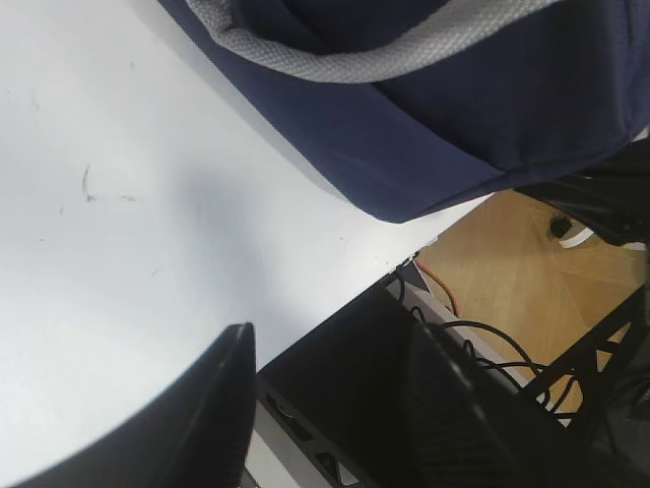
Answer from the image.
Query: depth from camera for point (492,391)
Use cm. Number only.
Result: 8.6
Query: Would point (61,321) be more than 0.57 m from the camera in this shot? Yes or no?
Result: No
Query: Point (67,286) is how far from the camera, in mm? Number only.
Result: 287
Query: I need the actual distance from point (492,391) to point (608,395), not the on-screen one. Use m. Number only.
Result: 0.541
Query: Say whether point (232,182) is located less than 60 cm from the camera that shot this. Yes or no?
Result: Yes
